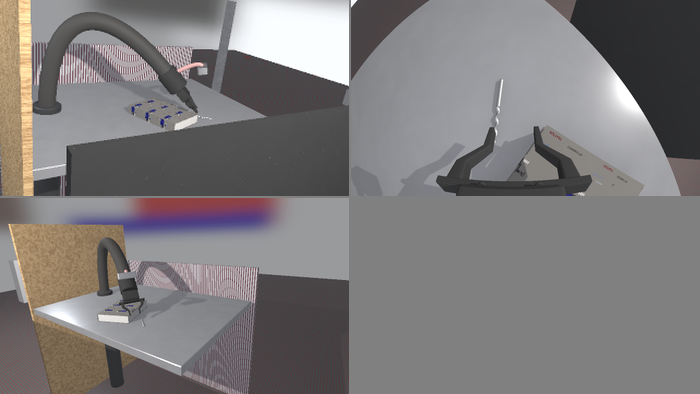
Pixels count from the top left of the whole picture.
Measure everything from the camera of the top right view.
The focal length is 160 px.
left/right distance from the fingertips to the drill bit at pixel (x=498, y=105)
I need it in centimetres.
Left by 1.9 cm
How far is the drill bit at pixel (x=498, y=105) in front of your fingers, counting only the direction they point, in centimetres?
4.1 cm
